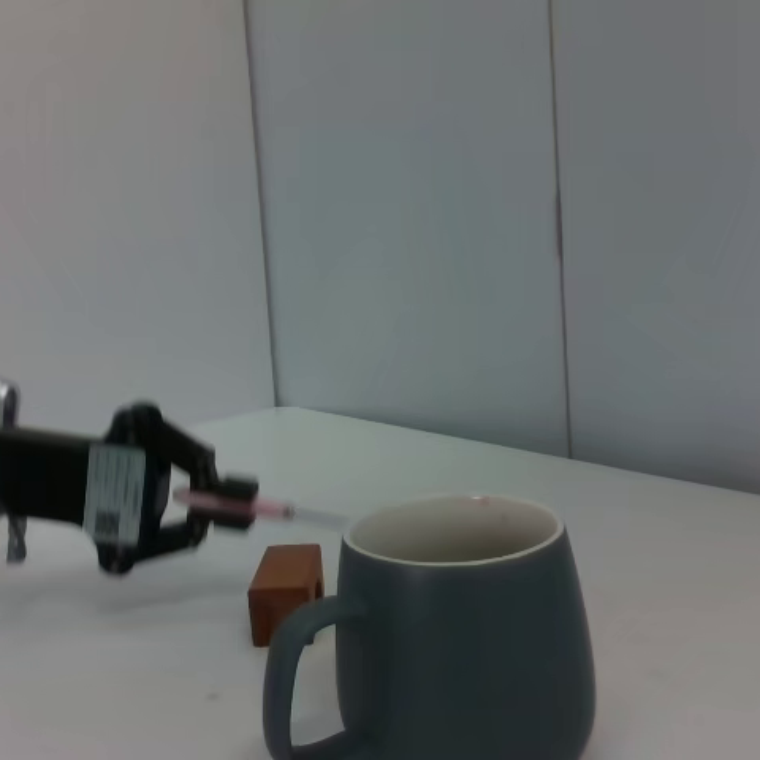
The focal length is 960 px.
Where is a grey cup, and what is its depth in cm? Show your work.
Location: (455, 613)
Edges: (281, 628), (586, 628)
Apparent span = 586 − 281 = 305 px
Actual span ≈ 10.5 cm
Distance from the camera = focal length × actual span / apparent span = 960 × 10.5 / 305 = 33.0 cm
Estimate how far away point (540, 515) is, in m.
0.35
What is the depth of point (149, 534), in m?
0.51
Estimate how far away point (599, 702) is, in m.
0.40
